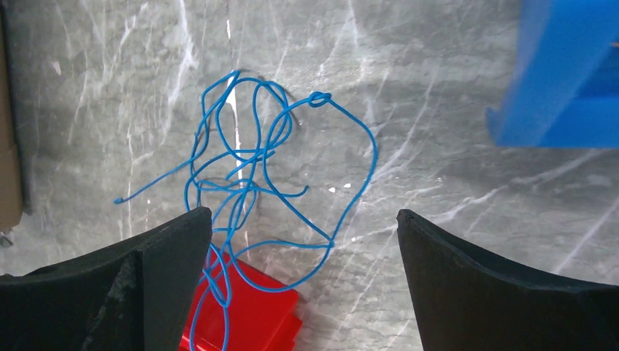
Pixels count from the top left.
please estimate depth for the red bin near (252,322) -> 217 millimeters
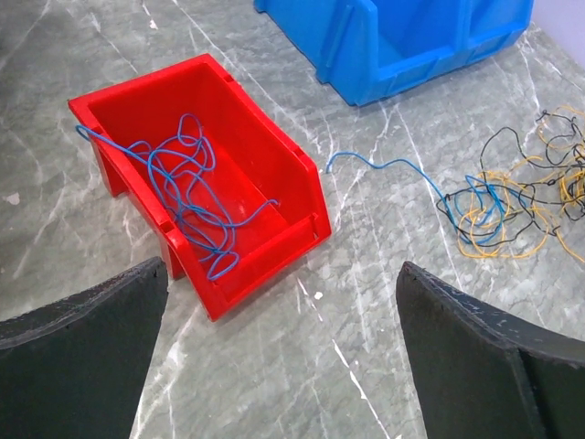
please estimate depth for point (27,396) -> 73 millimeters
